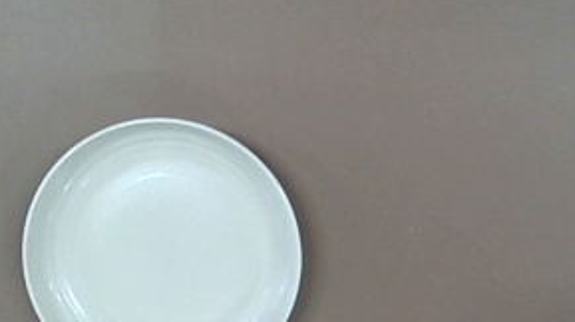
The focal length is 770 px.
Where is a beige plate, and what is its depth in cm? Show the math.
Location: (162, 255)
Edge pixels: (22, 256), (303, 256)
Span in the image = 303 - 22 = 281 px
Physical span: about 20.2 cm
Depth = focal length * physical span / span in the image = 770 * 20.2 / 281 = 55.4 cm
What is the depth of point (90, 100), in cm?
55.6
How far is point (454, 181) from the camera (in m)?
0.56
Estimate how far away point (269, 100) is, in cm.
55.3
